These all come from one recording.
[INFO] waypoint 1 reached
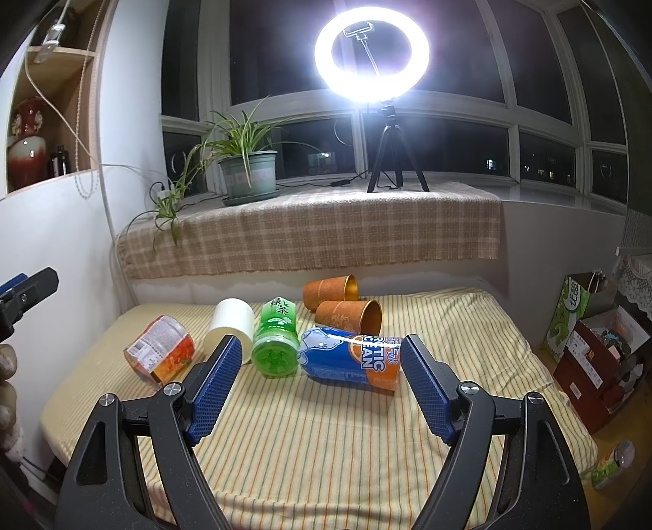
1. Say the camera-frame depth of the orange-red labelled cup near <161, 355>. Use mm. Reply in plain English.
284 mm.
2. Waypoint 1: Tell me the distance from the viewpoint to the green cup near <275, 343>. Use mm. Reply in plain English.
I'd say 298 mm.
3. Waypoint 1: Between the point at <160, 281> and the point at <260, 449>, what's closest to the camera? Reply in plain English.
Looks like the point at <260, 449>.
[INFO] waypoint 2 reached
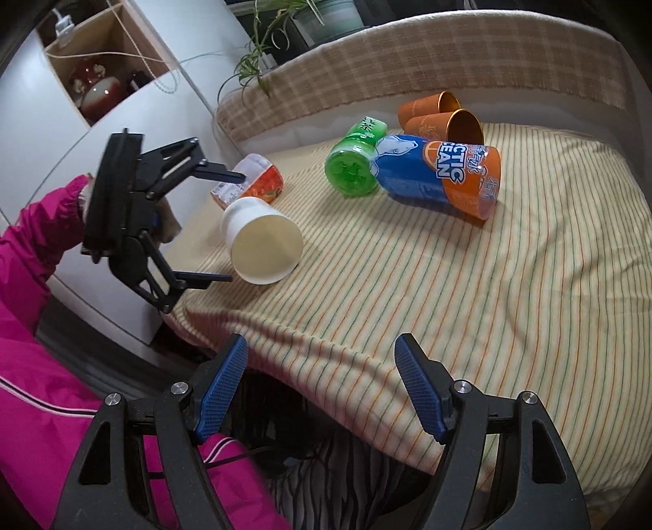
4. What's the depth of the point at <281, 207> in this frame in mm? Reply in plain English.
I'd say 363 mm.
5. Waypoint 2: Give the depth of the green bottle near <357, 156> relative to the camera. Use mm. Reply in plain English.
250 mm or so.
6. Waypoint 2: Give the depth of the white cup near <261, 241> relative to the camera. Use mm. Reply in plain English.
It's 231 mm away.
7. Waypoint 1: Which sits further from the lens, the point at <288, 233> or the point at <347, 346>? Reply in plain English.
The point at <288, 233>, I'd say.
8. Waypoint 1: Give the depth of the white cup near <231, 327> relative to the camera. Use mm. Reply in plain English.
Estimated at 318 mm.
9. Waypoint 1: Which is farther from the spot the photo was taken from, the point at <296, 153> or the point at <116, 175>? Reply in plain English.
It would be the point at <296, 153>.
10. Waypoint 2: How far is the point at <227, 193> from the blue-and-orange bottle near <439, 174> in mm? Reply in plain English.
Approximately 283 mm.
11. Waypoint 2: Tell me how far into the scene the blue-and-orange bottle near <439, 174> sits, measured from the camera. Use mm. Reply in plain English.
Around 182 mm.
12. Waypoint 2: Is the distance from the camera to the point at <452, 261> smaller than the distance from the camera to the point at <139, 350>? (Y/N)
Y
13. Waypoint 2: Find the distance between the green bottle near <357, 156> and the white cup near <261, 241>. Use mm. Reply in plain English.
Somewhere around 135 mm.
